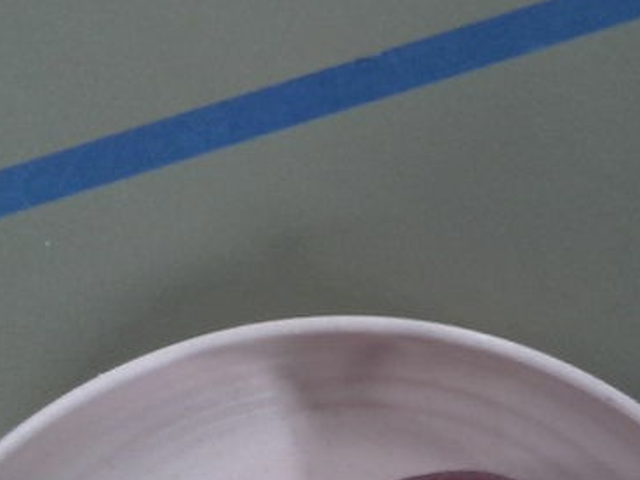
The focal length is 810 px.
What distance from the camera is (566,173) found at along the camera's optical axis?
6.89 inches

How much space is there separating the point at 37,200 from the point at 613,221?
0.13 meters

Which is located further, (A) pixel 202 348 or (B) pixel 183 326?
(B) pixel 183 326

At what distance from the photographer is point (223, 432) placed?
0.17 m

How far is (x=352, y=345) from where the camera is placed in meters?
0.15

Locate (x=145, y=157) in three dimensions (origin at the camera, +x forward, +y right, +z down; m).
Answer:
(0.182, -0.038, -0.018)

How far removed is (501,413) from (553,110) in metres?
0.07

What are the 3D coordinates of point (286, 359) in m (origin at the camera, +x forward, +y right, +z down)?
(0.158, -0.006, 0.023)

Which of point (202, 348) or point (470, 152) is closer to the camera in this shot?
point (202, 348)

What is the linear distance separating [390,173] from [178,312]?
5.6 cm

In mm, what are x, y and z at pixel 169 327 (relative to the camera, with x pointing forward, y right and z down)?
(181, -33, 19)

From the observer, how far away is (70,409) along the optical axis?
15.4cm

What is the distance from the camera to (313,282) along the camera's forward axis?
179 millimetres

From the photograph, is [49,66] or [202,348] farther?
[49,66]

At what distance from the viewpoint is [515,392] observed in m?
0.16

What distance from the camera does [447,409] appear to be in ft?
0.54

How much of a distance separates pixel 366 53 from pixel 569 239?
6.1 cm

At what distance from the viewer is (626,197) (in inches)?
6.85

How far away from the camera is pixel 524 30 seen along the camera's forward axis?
0.18 metres

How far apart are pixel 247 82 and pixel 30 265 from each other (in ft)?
0.20

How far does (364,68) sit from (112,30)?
5.6 cm
